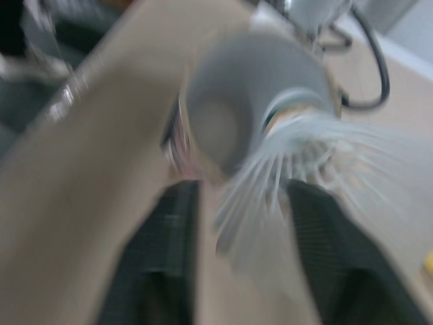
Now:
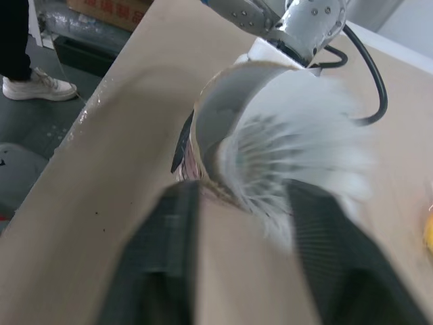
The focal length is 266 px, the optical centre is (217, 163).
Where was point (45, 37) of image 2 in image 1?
[42, 11]
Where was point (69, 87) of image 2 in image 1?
[63, 65]
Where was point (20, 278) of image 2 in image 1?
out of view
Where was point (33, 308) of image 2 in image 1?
out of view
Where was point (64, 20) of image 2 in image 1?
out of view
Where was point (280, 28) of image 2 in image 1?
out of view
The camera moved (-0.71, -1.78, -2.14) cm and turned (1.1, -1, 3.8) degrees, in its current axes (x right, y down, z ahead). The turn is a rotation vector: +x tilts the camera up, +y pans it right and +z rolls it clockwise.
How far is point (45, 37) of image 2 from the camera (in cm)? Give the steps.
Match in image 1: (42, 11)
Lens distortion: small
With the camera's turn undone = (42, 11) rotated by (-1.1, 1, -3.8) degrees = (41, 31)
Shift in y = 31 - 37 = -6 px, too small to triangulate
Depth ~ 122.8 cm
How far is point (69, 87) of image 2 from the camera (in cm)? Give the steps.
Match in image 1: (63, 65)
Lens distortion: small
With the camera's turn undone = (63, 65) rotated by (-1.1, 1, -3.8) degrees = (64, 82)
Shift in x = 64 - 69 = -5 px, too small to triangulate
Depth ~ 115.2 cm
